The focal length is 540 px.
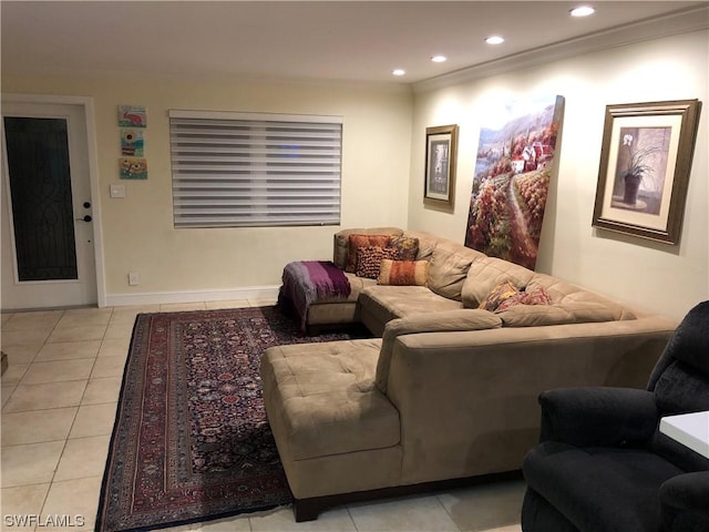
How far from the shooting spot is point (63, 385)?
12.1ft

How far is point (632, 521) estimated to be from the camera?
169 cm

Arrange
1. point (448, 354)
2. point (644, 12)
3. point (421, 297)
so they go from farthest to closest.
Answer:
point (421, 297), point (644, 12), point (448, 354)

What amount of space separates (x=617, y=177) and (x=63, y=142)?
482 centimetres

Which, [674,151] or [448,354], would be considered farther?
[674,151]

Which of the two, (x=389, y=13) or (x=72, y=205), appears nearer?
(x=389, y=13)

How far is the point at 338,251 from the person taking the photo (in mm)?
5387

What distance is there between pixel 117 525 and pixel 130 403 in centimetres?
121

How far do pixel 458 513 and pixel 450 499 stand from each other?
0.34 feet

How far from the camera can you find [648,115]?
120 inches

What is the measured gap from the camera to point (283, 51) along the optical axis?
13.2 feet

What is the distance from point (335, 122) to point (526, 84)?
231 centimetres

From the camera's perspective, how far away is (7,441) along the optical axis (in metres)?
2.95

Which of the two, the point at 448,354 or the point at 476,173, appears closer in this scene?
the point at 448,354

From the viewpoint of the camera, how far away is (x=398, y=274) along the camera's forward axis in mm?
4863

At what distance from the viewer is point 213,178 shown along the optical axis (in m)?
5.60

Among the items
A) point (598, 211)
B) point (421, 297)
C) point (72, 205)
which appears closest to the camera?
point (598, 211)

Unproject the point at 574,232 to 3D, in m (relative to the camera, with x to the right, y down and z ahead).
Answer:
(1.48, -0.23, 3.66)

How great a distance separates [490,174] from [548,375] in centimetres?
235

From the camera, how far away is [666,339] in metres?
2.69

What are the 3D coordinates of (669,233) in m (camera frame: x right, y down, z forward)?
(1.69, -0.18, 2.92)

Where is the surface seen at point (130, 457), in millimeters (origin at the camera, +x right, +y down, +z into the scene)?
(-1163, 990, 2820)

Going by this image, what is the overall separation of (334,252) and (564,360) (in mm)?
3341
